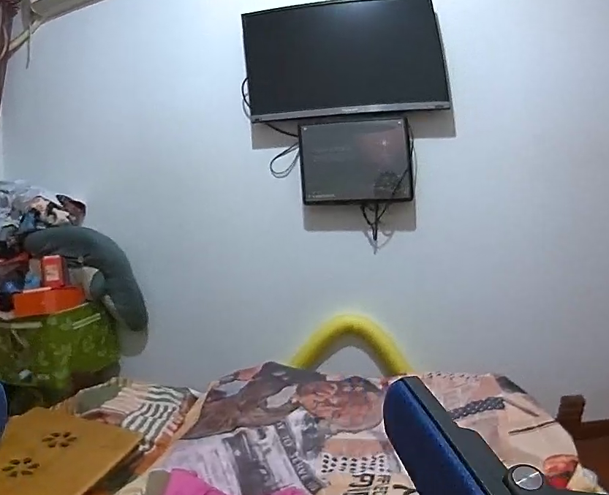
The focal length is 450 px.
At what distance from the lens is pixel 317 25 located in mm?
1534

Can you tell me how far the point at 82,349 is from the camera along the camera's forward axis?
1.583m

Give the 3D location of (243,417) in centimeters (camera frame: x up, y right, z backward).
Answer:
(-34.4, -11.2, -86.5)

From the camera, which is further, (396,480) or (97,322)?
(97,322)

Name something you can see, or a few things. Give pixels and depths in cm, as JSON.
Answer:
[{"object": "wooden lap tray", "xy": [38, 474], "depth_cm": 68.8}]

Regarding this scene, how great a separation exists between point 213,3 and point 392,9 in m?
0.738

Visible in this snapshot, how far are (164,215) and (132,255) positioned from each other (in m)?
0.233

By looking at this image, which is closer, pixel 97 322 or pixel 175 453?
pixel 175 453

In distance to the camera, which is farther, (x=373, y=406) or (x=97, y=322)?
(x=97, y=322)

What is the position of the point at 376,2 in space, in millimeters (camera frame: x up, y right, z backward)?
(886, 313, -1486)

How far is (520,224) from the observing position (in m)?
1.551

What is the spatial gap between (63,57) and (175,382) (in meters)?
1.636

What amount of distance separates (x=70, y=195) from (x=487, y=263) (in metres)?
1.796

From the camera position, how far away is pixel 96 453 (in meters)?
0.800

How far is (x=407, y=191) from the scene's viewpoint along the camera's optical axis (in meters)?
1.542

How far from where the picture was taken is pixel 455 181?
62.19 inches

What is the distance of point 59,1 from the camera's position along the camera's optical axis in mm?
1728

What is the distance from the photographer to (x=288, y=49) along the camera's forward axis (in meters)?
1.565
